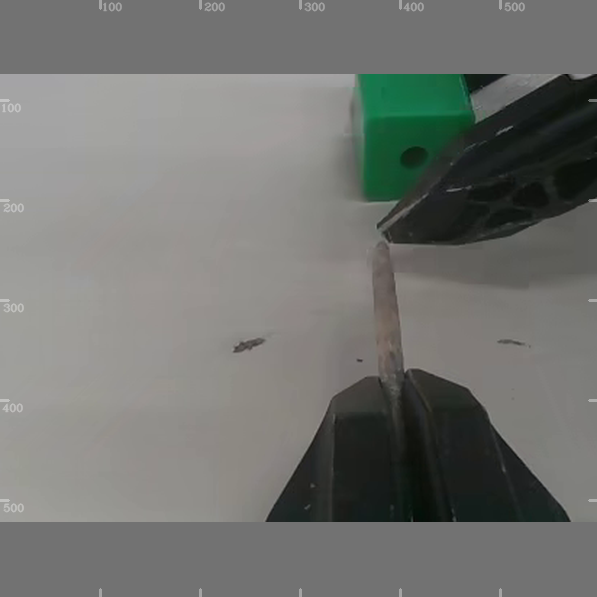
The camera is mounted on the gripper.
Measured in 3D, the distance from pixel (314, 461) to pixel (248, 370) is 5.5 centimetres.
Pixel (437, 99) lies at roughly 14.2 centimetres from the camera.
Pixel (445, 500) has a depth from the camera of 6.1 centimetres.
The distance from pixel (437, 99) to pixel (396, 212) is 3.1 centimetres.
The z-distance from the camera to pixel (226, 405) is 12.1 centimetres.
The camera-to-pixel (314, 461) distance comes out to 7.2 centimetres.
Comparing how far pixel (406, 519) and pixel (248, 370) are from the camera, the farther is pixel (248, 370).
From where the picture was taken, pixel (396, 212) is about 13.6 centimetres away.
